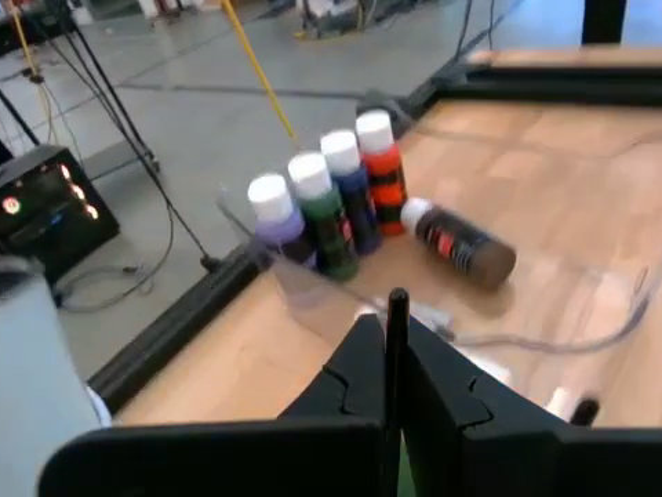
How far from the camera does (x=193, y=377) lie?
328 millimetres

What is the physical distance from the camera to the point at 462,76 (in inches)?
22.94

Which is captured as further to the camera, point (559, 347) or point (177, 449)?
point (559, 347)

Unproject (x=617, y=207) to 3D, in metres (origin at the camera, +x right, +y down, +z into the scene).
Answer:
(0.232, -0.033, 0.351)

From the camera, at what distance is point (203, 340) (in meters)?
0.355

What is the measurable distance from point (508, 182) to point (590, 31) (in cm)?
65.7

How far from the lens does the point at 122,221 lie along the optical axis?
2.345m

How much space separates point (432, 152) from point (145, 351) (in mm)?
344

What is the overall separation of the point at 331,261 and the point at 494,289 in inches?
4.79

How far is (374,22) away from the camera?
408.8 cm

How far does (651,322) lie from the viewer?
0.876 feet

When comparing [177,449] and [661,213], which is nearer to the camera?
[177,449]

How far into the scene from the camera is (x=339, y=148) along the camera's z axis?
32.5cm

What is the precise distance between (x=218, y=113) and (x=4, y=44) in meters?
1.256

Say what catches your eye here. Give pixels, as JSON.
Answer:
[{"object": "thin dark brush", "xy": [395, 311]}]

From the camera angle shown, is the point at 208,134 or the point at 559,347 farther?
the point at 208,134

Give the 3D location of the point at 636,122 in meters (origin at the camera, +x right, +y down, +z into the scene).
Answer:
(0.308, -0.127, 0.435)

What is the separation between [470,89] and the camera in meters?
0.555
